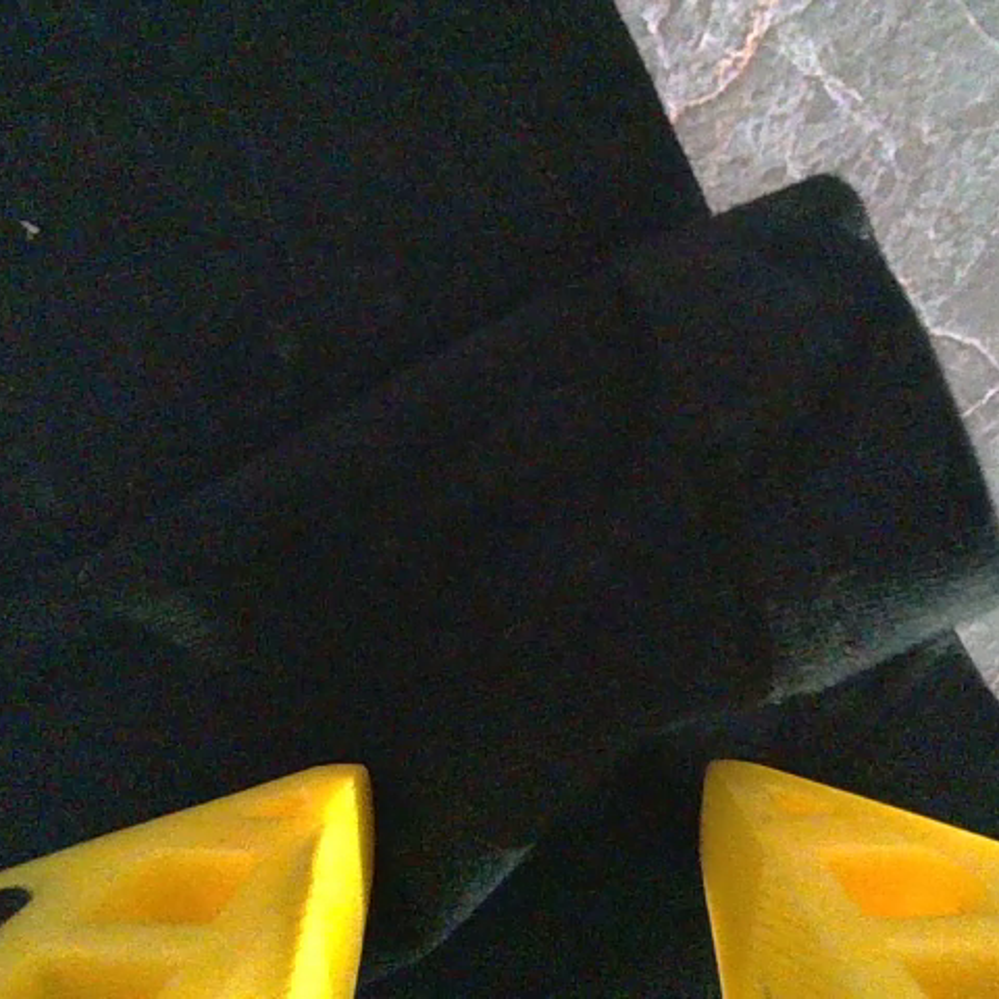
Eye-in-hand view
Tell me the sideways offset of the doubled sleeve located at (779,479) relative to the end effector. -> 2.7 cm to the right.
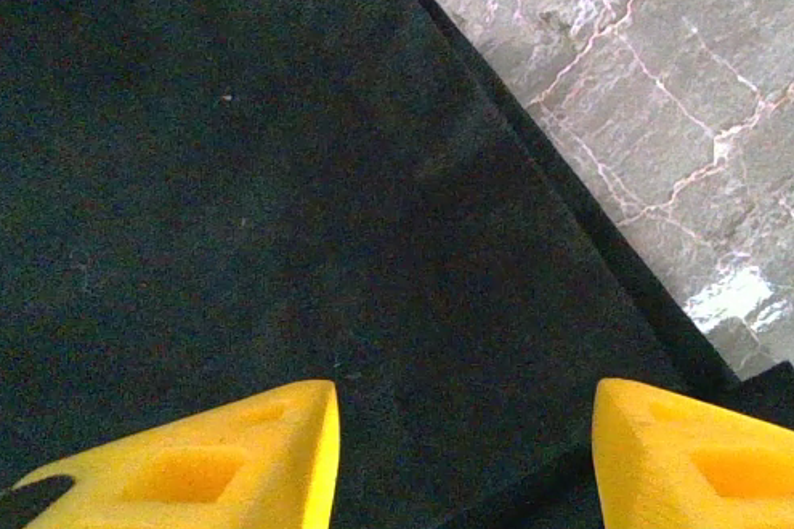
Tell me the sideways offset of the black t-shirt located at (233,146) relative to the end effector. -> 4.4 cm to the left.
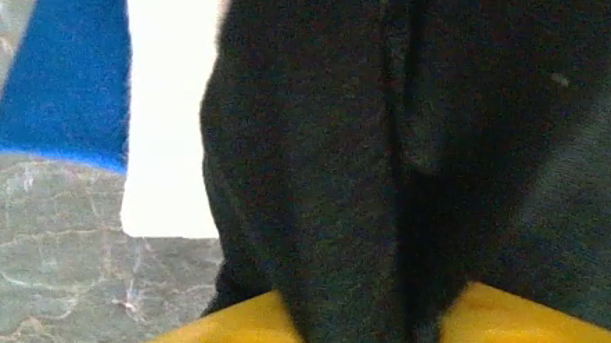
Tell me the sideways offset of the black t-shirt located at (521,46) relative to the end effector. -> 2.6 cm to the right.
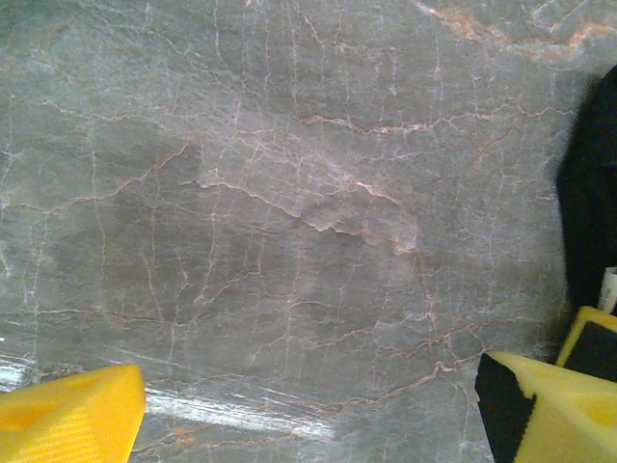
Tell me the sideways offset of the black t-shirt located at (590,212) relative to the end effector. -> 15.2 cm to the right.
